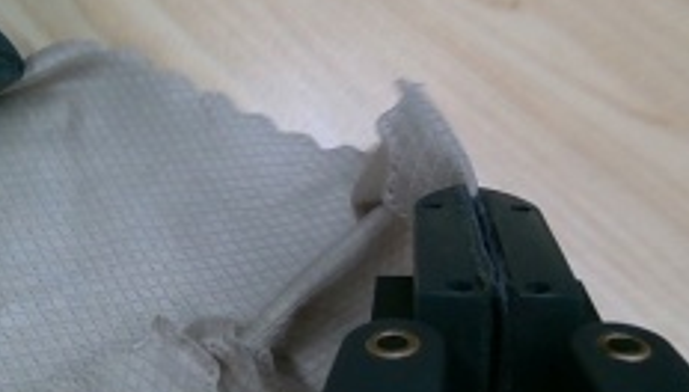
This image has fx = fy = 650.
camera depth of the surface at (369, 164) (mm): 180
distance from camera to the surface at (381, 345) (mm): 73
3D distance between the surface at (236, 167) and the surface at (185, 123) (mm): 20
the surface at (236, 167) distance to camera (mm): 182
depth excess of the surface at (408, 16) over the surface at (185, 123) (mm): 29
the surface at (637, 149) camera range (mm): 197
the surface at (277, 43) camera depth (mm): 207
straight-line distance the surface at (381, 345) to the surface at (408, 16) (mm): 164
